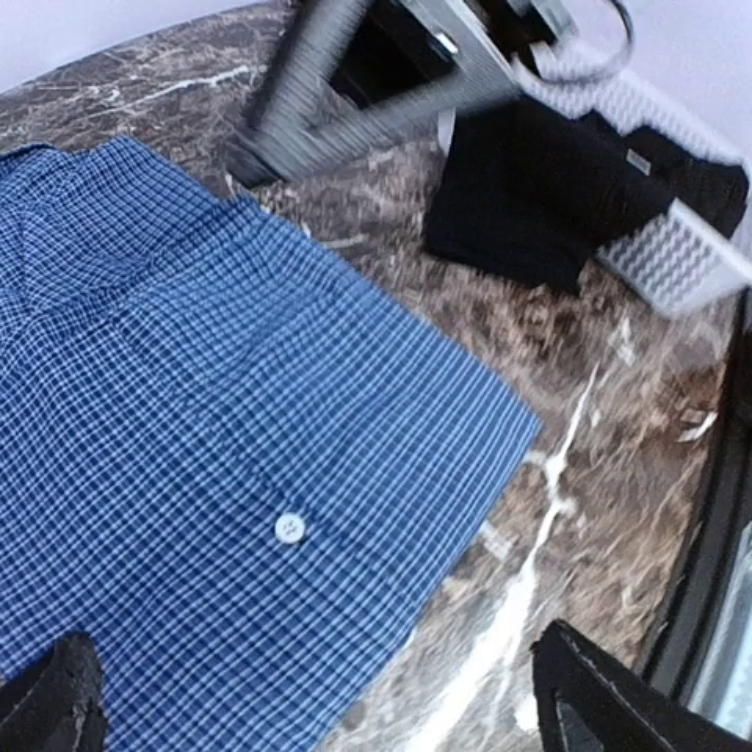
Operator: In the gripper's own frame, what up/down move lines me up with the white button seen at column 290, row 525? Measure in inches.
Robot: Down by 2.5 inches.
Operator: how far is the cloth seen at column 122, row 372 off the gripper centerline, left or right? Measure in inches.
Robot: Left by 3.7 inches.
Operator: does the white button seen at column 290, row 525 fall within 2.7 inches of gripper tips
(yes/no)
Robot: No.
